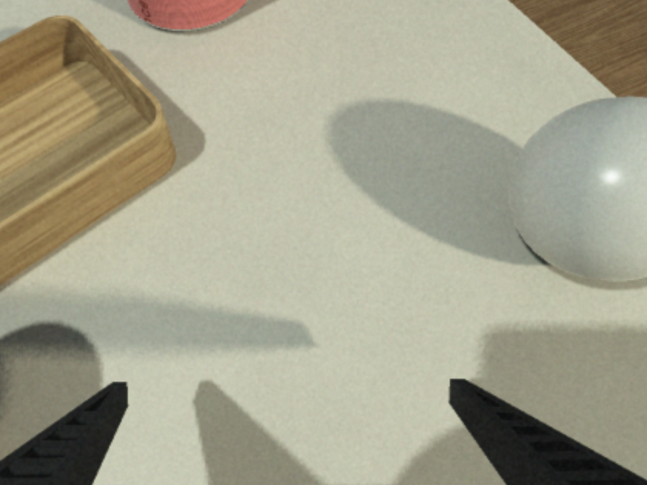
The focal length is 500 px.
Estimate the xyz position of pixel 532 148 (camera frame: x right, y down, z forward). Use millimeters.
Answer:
(75, -34, 192)

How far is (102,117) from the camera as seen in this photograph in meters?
0.240

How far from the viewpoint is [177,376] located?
0.622 ft

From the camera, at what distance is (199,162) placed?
9.23 inches

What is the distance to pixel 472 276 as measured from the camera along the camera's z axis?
0.217m

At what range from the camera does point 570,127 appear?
0.597 feet

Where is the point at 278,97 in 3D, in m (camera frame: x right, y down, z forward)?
(-0.024, -0.074, 0.255)

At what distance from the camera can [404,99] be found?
25.8 cm

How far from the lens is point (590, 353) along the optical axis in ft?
0.674

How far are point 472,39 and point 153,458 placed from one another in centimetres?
25.5

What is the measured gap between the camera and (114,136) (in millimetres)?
235

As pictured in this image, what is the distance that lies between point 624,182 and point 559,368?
74mm

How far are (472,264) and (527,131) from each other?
7.9 centimetres
